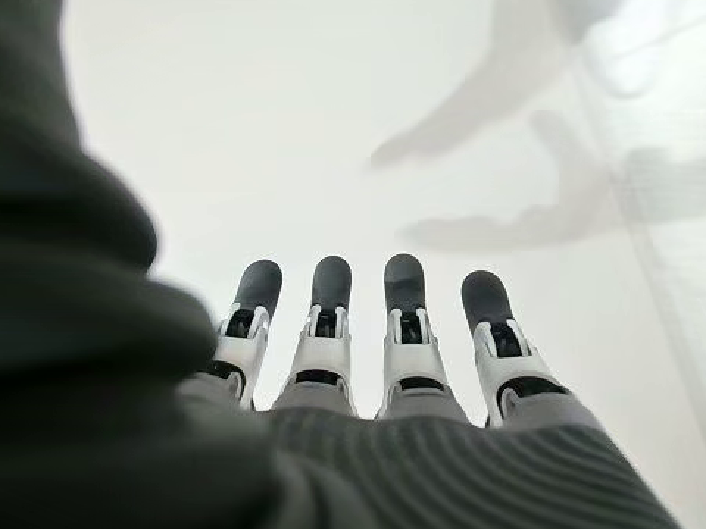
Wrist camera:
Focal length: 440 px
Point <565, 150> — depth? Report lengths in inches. 14.5 in.
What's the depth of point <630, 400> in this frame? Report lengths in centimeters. 37.9 cm.
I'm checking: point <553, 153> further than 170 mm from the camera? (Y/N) Y.
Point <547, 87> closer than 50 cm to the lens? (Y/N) Y.
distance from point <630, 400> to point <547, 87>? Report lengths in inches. 10.7 in.
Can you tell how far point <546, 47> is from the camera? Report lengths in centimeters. 37.2 cm.
